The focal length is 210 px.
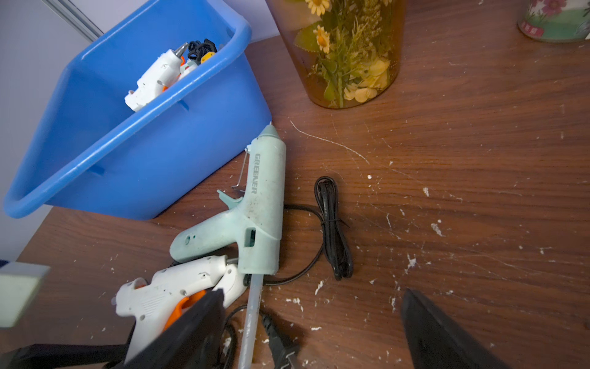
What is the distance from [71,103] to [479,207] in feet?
1.955

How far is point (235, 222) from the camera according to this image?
223mm

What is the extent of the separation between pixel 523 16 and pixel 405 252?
12.47 inches

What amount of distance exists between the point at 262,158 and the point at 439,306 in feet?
0.687

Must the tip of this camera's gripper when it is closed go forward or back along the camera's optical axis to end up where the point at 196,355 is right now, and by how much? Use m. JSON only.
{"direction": "back", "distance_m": 0.018}

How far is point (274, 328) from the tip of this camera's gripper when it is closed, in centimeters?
12.4

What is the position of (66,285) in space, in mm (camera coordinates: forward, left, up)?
(329, 382, -148)

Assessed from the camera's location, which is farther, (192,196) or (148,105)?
(192,196)

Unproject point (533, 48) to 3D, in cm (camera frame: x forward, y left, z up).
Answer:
(24.3, -27.1, 15.2)

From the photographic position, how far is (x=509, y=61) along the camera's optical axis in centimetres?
24.6

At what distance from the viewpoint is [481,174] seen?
0.200m

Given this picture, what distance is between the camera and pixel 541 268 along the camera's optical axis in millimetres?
157

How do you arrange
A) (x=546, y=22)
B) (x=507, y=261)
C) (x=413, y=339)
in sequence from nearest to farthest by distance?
(x=413, y=339), (x=507, y=261), (x=546, y=22)

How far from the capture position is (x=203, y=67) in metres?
0.207

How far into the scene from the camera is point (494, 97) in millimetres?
231

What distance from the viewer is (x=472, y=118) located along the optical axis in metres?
0.229

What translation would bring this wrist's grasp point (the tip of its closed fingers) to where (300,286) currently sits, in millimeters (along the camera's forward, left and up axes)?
(116, 10, -45)

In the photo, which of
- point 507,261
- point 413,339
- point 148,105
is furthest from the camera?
point 148,105

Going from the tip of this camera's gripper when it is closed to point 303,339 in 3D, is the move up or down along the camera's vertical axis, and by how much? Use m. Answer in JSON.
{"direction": "down", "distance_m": 0.080}

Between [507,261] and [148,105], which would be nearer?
[507,261]

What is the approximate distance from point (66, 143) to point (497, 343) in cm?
53.6

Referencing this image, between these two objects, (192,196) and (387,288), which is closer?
(387,288)

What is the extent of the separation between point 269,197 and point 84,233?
407mm

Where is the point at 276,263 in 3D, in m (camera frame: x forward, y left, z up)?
(0.208, 0.029, -0.074)

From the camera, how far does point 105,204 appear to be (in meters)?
0.260

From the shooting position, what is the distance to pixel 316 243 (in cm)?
22.5

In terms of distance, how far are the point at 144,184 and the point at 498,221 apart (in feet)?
1.278
